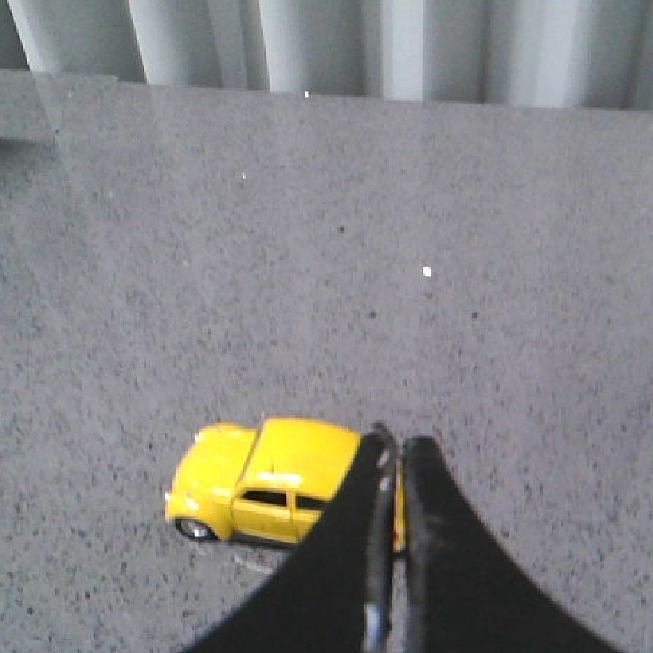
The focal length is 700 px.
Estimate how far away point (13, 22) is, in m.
0.70
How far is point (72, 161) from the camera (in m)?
0.56
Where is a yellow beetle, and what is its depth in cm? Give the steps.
Location: (249, 483)
Endpoints: (260, 538), (264, 421)
Size in the image = √((264 - 260)² + (538 - 421)²) = 117 px
True size ≈ 4.8 cm
Distance = focal length × true size / size in the image = 700 × 4.8 / 117 = 28.7 cm
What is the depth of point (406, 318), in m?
0.41
